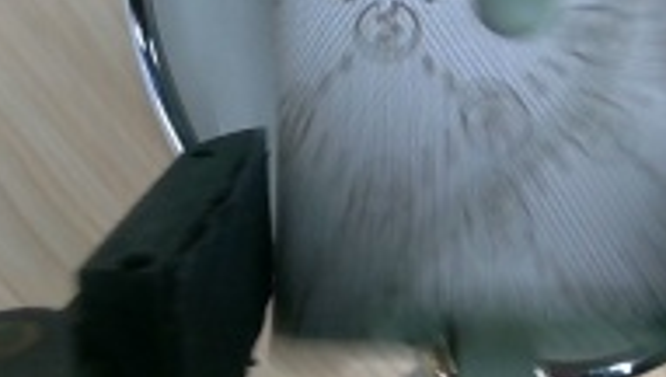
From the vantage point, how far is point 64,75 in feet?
0.599

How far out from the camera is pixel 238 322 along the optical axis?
0.084 m

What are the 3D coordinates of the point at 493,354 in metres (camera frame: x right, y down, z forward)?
(0.018, 0.019, 0.085)

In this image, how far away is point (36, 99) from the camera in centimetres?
18.3

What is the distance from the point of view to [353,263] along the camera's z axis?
0.086 meters

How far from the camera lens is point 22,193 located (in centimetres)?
18.8

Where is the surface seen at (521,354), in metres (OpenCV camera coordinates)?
(0.021, 0.019, 0.085)

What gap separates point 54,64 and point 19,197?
32mm

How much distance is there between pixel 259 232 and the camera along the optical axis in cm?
8.9

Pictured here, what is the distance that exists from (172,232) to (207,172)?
1.3 cm

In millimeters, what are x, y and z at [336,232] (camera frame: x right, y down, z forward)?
(1, 5, 86)

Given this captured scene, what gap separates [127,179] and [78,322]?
0.124 m

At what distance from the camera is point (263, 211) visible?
0.296ft

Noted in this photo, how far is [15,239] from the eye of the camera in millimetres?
191

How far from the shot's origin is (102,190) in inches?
7.55
